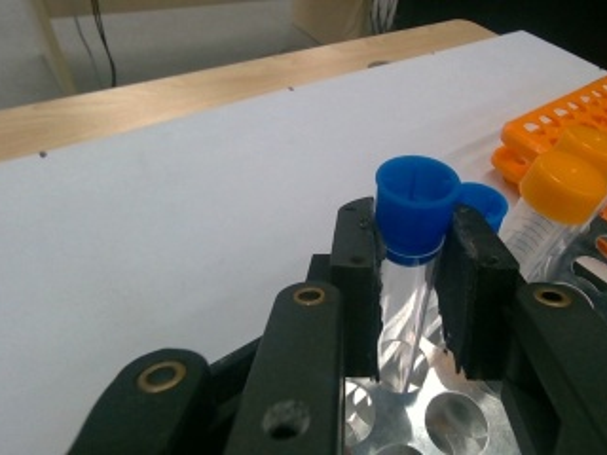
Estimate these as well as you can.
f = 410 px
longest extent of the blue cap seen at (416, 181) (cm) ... 2.6
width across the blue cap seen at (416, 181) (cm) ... 1.7
